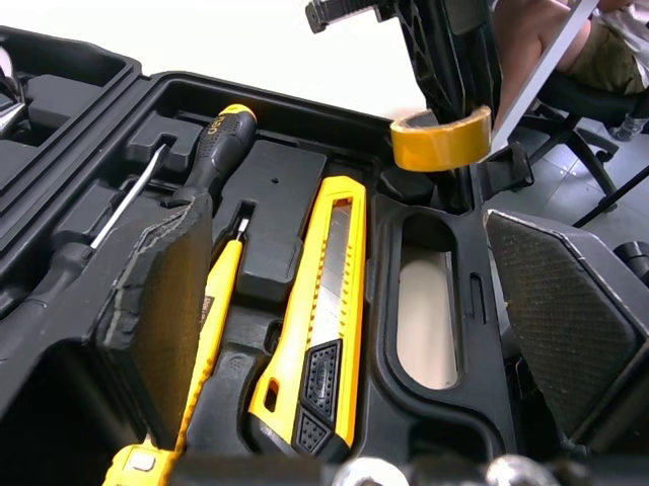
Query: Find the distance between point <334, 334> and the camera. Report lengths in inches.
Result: Its depth is about 6.1 in.
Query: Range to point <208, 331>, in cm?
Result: Approximately 14.8 cm.
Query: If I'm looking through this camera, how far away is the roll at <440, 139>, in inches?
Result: About 7.2 in from the camera.
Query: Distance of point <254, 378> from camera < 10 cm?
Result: No.
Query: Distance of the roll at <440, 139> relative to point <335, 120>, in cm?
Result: ~7.6 cm
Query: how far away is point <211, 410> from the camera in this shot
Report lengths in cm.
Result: Estimated at 13.0 cm.
